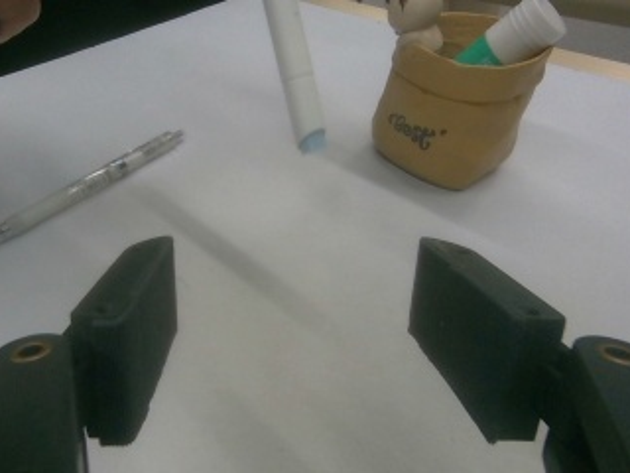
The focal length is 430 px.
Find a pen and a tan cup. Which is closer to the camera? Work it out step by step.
Pen: at (85, 186), depth ≈ 27.3 cm
Tan cup: at (451, 105), depth ≈ 22.4 cm
Comparison: 22.4 < 27.3
Answer: tan cup
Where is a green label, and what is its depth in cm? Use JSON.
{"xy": [477, 56], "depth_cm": 22.3}
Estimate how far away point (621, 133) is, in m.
0.29
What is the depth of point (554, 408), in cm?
6.7
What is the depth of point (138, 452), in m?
0.16
